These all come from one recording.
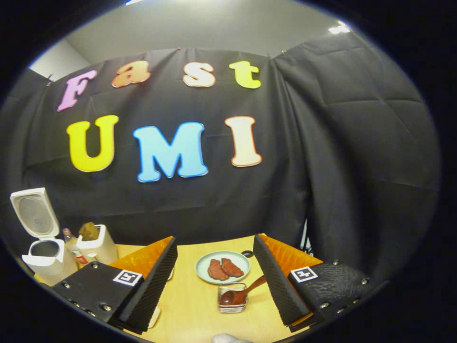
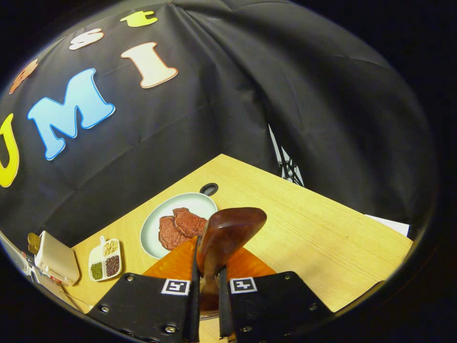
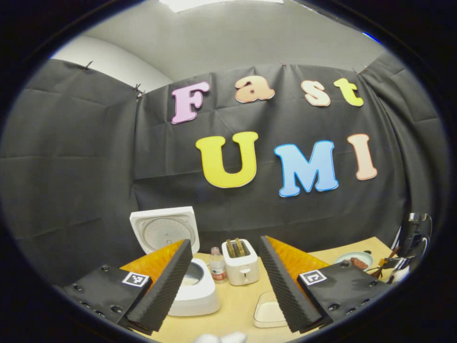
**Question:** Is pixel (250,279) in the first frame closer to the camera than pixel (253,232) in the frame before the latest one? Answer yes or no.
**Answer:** no

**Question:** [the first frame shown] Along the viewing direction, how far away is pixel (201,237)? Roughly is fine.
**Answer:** roughly 0.73 m

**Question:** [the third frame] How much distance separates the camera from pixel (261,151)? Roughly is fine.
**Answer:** roughly 0.82 m

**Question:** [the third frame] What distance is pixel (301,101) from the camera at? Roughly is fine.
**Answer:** roughly 0.77 m

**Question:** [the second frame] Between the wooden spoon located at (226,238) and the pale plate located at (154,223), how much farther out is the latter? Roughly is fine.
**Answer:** roughly 0.26 m

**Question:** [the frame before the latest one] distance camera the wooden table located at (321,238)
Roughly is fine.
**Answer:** roughly 0.20 m

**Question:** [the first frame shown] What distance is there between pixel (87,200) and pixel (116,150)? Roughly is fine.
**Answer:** roughly 0.36 m

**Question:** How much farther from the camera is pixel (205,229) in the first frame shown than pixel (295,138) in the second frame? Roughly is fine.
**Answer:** 0.16 m

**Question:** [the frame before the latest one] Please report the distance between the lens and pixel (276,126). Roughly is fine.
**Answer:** roughly 0.63 m

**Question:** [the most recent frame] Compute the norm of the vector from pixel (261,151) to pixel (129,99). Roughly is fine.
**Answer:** roughly 1.13 m

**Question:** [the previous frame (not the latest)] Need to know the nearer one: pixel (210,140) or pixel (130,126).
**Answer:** pixel (130,126)

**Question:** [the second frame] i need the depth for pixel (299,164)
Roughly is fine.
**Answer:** roughly 0.66 m

